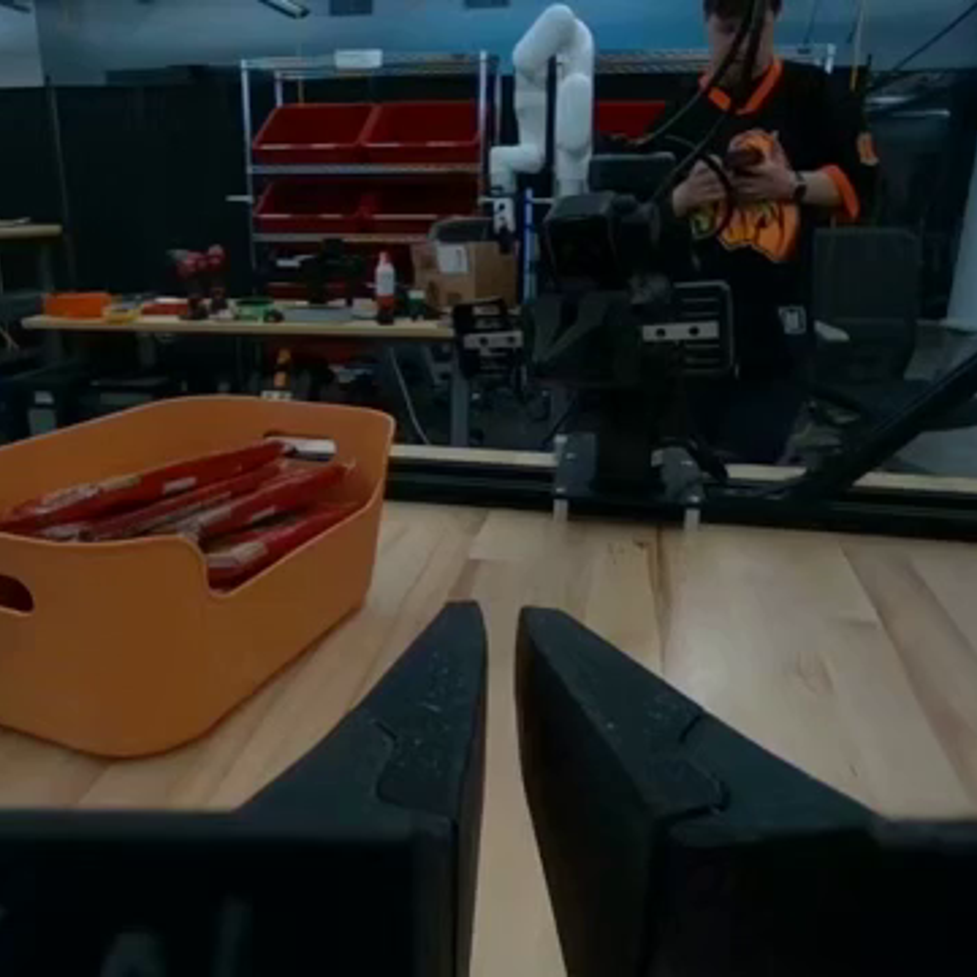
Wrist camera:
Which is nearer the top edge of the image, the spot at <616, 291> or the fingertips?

The spot at <616, 291> is nearer the top of the image than the fingertips.

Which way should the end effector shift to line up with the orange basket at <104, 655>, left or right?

Pretty sure it's left.

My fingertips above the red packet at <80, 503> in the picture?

No.

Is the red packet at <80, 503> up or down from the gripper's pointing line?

The gripper should go down.

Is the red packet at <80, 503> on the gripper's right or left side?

Confirmed: left.

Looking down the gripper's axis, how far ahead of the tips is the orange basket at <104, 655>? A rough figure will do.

Close to 25 cm.

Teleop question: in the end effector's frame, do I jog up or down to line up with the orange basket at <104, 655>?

Move down.

